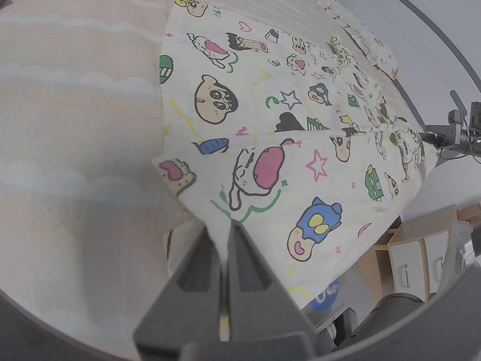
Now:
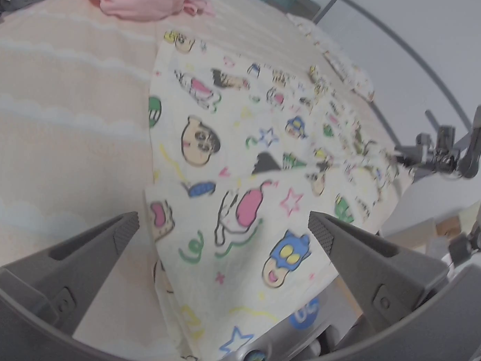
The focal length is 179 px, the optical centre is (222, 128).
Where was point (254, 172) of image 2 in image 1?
[275, 132]
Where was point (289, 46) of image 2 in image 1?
[308, 18]
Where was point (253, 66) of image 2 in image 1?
[271, 32]
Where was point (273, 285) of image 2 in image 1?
[301, 258]
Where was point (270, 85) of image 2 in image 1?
[289, 51]
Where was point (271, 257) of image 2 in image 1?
[298, 226]
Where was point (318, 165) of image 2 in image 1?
[344, 130]
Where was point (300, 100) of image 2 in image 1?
[323, 68]
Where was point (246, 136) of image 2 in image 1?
[266, 96]
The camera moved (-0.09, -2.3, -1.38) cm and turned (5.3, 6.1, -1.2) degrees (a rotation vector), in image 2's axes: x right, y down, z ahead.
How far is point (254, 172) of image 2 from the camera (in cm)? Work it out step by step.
Match in image 1: (275, 132)
Lens distortion: small
Corrected for the turn = (275, 132) rotated by (-5.3, -6.1, 1.2) degrees = (255, 149)
Disparity in y = 149 − 172 = -23 px
Pixels from centre = 149 − 128 = 21 px
Depth = (focal length × move down − pixels from centre × move ahead) ÷ disparity = (179 × (-2.3) − 21 × (-1.38)) ÷ (-23) = (-411.7 − (-28.98)) ÷ (-23) = -382.72 ÷ (-23) = 16.6 cm
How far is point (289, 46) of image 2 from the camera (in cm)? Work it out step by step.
Match in image 1: (308, 18)
Lens distortion: too large to triangulate
Depth ≈ 59.4 cm
